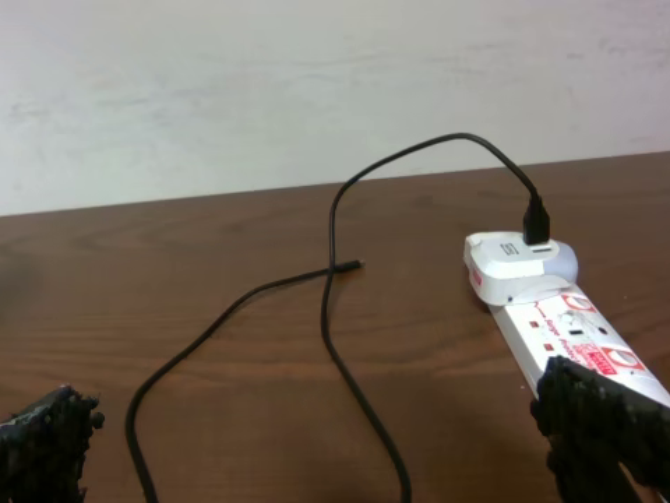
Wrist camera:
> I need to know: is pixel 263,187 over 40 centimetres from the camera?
Yes
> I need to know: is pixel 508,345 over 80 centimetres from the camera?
No
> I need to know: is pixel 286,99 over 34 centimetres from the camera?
Yes
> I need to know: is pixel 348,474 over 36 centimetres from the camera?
No
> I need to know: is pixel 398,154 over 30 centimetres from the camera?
Yes
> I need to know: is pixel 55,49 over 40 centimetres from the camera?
Yes
